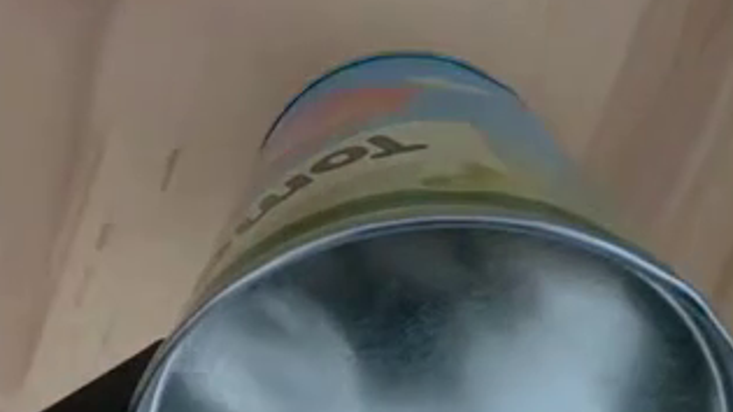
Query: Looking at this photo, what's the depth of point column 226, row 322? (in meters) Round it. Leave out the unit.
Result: 0.08
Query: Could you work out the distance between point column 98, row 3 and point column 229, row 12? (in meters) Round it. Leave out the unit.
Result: 0.03
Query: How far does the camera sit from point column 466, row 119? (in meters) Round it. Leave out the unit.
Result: 0.10
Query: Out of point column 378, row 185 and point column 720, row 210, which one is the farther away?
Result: point column 720, row 210
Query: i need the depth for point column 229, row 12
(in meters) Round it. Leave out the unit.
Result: 0.17
